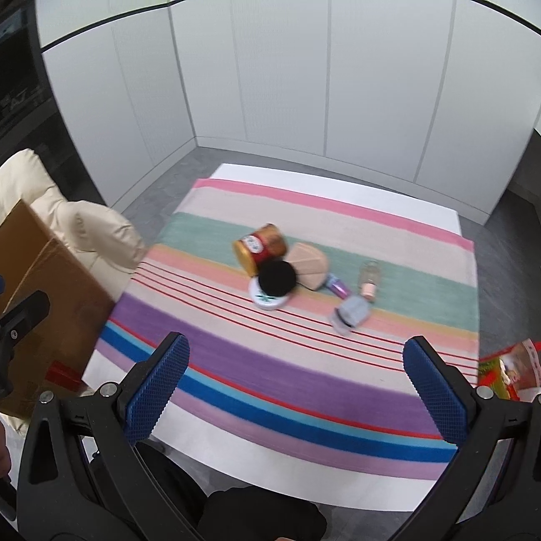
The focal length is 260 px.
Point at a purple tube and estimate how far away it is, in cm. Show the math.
Position in the image: (333, 282)
Edges: (327, 278), (348, 296)
Size in pixels = √((348 - 327)² + (296 - 278)²) = 28 px
Real size ≈ 3.9 cm
Distance = focal length · real size / size in pixels = 260 · 3.9 / 28 = 36.2 cm
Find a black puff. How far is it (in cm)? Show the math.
Position in the image: (278, 276)
Edges: (258, 278), (296, 278)
Size in pixels = 296 - 258 = 38 px
Real size ≈ 5.3 cm
Distance = focal length · real size / size in pixels = 260 · 5.3 / 38 = 36.3 cm
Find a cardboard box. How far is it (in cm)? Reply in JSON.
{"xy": [81, 308], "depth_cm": 29.0}
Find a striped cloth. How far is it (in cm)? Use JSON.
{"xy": [299, 389], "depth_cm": 28.4}
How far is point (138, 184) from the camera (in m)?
1.22
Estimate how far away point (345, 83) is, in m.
0.88
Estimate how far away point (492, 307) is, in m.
0.81
